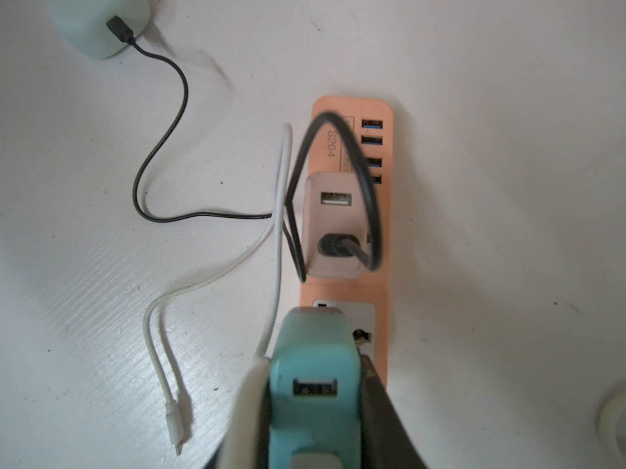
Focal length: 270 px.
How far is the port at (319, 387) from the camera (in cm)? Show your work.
Real size ≈ 1.3 cm
Opposite edges: (293, 387), (337, 387)
Size in pixels = 337 - 293 = 44 px
Distance from the camera = focal length · real size / size in pixels = 270 · 1.3 / 44 = 8.0 cm
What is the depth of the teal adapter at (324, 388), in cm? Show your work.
Real size ≈ 2.6 cm
Opposite edges: (269, 388), (359, 388)
Size in pixels = 359 - 269 = 90 px
Distance from the camera = focal length · real size / size in pixels = 270 · 2.6 / 90 = 7.8 cm
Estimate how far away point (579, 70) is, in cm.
21.1
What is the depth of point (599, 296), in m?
0.186
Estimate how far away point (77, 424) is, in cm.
16.6
